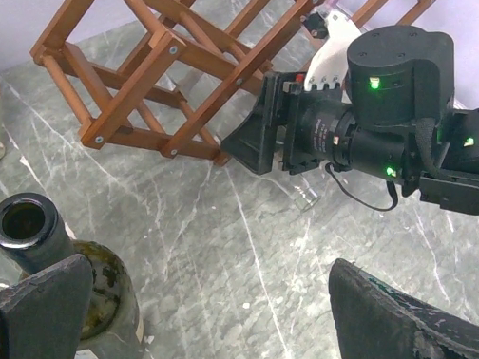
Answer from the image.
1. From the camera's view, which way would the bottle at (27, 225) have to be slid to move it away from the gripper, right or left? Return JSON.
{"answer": "left"}
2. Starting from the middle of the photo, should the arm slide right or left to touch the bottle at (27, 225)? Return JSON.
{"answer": "left"}
